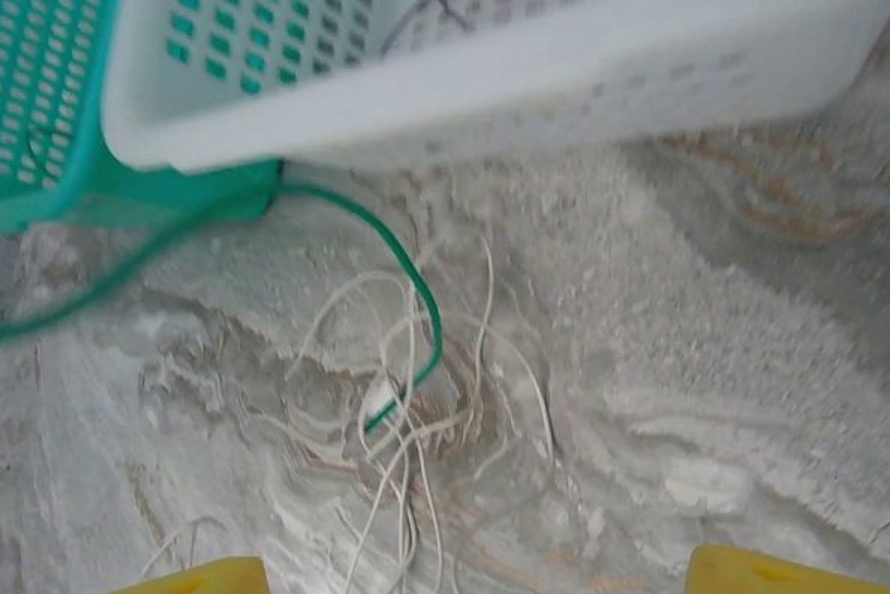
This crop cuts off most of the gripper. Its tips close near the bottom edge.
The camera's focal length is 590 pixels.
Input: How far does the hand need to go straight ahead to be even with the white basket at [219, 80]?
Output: 7.3 inches from the fingertips.
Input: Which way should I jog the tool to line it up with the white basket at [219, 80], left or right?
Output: Looks like left.
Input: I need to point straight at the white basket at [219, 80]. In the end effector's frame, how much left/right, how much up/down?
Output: The gripper should go 3.9 inches to the left and 2.9 inches up.
